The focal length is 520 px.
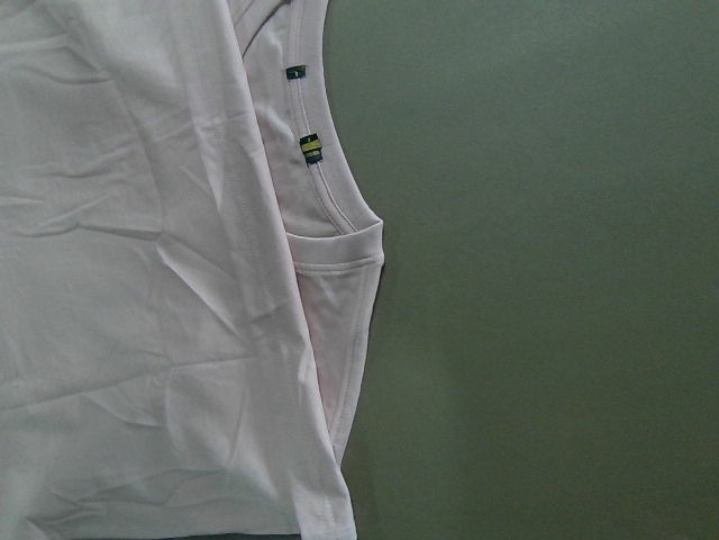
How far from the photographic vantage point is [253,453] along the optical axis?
0.32 metres

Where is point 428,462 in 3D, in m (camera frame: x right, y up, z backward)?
(0.038, -0.108, -0.289)

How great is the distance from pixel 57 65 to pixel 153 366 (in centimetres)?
23.0

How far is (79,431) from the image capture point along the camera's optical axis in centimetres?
35.7

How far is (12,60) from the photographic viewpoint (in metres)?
0.39

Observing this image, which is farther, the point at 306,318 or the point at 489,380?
the point at 306,318

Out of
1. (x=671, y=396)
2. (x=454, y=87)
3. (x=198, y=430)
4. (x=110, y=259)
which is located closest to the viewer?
(x=671, y=396)

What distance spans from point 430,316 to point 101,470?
0.814 feet

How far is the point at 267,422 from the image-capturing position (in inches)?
12.44

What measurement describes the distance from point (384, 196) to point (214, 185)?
0.371ft

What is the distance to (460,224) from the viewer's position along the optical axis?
29.1 cm

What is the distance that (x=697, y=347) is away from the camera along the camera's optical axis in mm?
255

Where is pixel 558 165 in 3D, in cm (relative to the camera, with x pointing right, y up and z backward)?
(10.6, 5.5, -27.8)

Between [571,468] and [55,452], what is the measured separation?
1.102 ft

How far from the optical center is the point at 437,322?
292 mm

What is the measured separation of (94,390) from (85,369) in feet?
0.05

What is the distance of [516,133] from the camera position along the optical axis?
28.5 cm

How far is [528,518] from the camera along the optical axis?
0.27 meters

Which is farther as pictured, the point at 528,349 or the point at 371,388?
the point at 371,388

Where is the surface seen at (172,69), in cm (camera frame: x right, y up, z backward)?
(-12.6, 13.3, -34.7)

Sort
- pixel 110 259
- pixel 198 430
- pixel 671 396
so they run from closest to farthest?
pixel 671 396 < pixel 198 430 < pixel 110 259

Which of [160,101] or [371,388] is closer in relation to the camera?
[371,388]

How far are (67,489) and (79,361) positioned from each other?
88 mm
